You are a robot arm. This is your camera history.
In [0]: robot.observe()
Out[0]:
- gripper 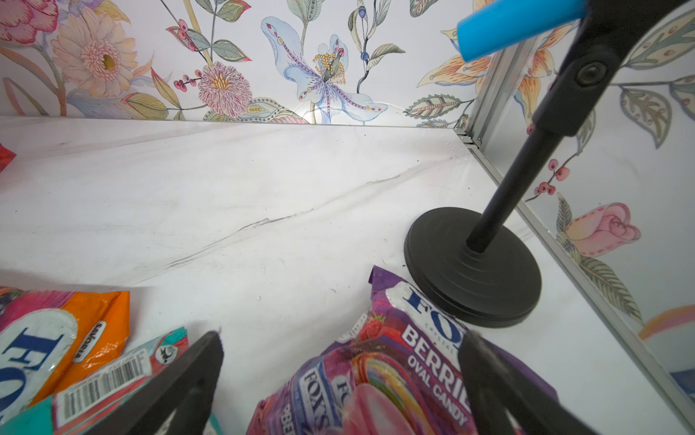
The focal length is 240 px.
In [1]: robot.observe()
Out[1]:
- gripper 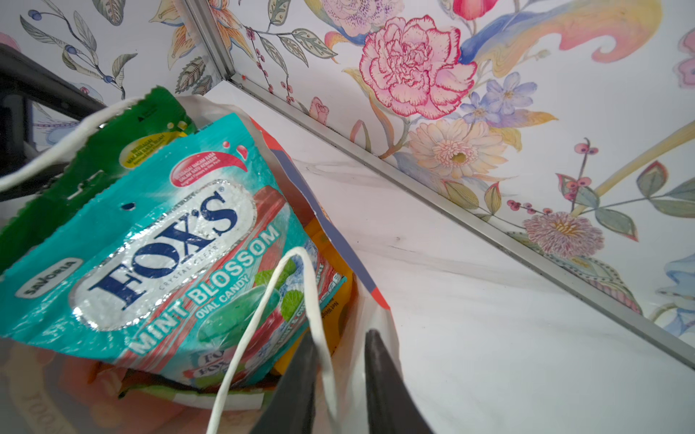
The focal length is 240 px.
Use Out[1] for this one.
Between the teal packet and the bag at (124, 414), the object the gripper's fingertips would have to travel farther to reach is the bag.
